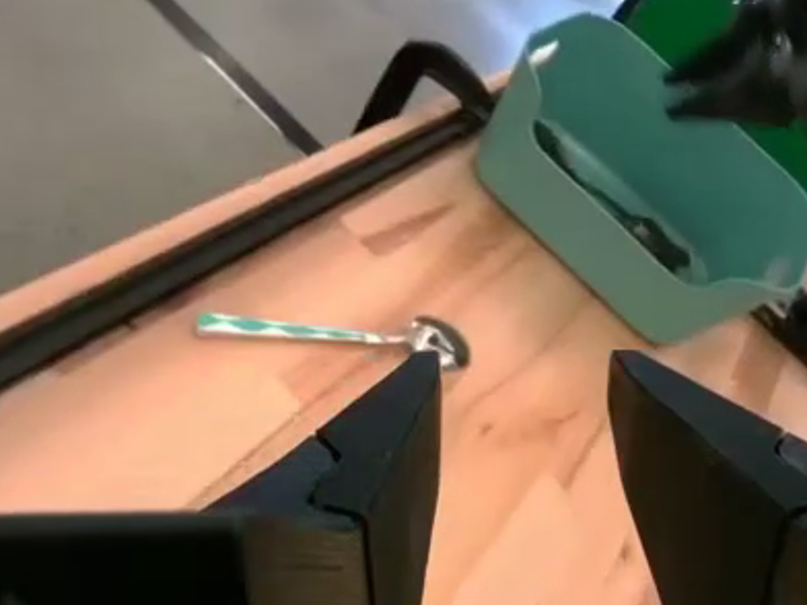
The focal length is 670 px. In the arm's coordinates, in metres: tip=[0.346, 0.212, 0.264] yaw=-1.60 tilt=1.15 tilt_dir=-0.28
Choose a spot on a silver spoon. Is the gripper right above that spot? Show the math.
Silver spoon: at (429, 334)
Going straight down, the gripper lands: below the picture
Error right in the picture ≈ 0.096 m
Error up in the picture ≈ 0.210 m
Picture right, in the arm's axes = (cos(yaw), sin(yaw)) = (cos(-1.60), sin(-1.60)) = (-0.029, -1.000)
Picture up, in the arm's axes = (-sin(yaw), cos(yaw)) = (1.000, -0.029)
Move = error right * picture right + error up * picture up = 0.096 * (-0.029, -1.000) + 0.210 * (1.000, -0.029) = (0.207, -0.102) m
Target = tip + move = (0.346, 0.212) + (0.207, -0.102) = (0.553, 0.110) m
Distance to move = sqrt(0.207^2 + (-0.102)^2) = 0.231 m
Lined up (within 0.02 m)? 0.231 >= 0.02, so no
